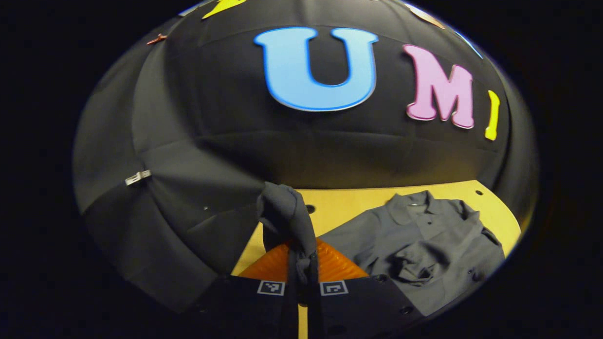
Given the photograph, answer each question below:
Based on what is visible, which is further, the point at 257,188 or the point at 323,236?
the point at 257,188

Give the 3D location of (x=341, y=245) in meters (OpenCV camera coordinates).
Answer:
(0.096, 0.210, 0.327)

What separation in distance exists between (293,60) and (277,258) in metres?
0.444

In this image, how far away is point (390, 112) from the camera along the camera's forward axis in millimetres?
367

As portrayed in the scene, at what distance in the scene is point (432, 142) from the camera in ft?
1.292

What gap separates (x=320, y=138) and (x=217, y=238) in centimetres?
58.6

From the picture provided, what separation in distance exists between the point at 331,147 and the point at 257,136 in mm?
226

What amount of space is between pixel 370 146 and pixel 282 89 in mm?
317

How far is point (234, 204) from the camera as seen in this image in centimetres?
55.8

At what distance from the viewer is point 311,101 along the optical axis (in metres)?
0.369

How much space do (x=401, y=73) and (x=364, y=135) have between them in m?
0.259

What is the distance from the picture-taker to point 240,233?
0.576 meters

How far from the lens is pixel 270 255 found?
10.2 cm

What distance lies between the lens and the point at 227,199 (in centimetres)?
54.0

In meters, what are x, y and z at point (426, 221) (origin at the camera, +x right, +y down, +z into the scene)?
(0.400, 0.186, 0.355)

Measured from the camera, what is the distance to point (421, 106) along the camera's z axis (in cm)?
33.1

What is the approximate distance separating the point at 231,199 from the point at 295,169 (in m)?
0.282

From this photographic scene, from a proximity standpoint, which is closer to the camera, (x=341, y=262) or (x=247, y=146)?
(x=341, y=262)

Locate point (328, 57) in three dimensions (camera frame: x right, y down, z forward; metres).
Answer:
(0.067, -0.327, 0.297)

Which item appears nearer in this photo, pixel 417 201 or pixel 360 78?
pixel 360 78

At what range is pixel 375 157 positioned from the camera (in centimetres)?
46.6

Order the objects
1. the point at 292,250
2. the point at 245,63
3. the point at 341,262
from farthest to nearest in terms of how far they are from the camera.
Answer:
the point at 245,63 > the point at 292,250 > the point at 341,262

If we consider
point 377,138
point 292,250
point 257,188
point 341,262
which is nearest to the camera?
point 341,262
